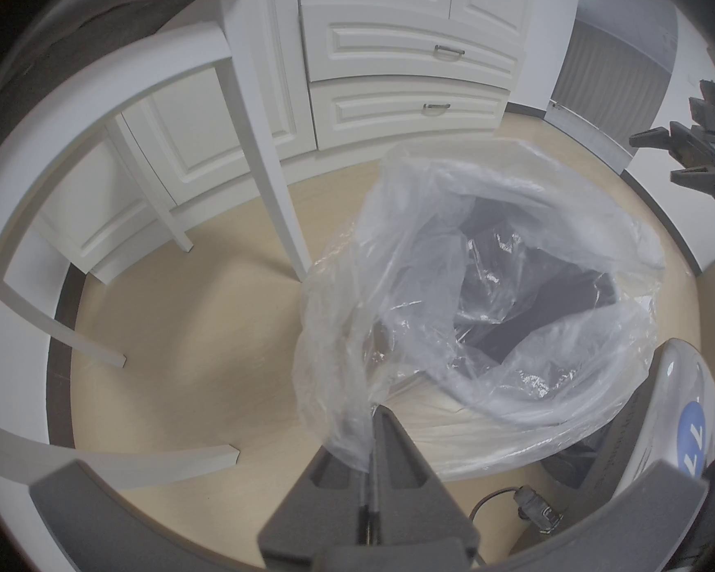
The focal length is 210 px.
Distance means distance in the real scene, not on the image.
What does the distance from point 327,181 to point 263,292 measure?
0.378 m

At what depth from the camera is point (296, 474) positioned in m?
0.233

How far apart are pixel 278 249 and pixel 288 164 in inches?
10.45

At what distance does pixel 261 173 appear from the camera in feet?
0.681

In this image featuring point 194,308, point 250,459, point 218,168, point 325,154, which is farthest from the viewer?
point 325,154

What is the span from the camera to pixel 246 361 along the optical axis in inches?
12.73

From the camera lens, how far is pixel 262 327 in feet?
1.162

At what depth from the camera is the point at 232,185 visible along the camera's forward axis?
1.624 ft

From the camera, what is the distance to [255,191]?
0.541 meters

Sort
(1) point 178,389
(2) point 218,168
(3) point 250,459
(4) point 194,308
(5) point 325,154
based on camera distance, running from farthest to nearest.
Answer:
(5) point 325,154
(2) point 218,168
(4) point 194,308
(1) point 178,389
(3) point 250,459

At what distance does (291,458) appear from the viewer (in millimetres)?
245

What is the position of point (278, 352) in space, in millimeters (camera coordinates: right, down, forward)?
(-132, 109, 331)

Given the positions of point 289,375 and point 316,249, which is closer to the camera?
point 289,375

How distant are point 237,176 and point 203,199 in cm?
11.2

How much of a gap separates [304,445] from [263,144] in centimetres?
38.1

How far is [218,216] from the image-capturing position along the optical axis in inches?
20.89

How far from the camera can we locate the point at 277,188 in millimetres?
230

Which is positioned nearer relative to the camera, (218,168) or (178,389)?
(178,389)

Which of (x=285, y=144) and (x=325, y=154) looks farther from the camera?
(x=325, y=154)

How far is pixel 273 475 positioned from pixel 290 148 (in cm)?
68.4

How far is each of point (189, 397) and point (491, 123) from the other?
127.0 centimetres

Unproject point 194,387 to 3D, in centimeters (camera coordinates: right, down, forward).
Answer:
(-29.1, 17.6, 29.7)

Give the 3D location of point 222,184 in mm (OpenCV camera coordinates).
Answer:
(-353, -267, 476)
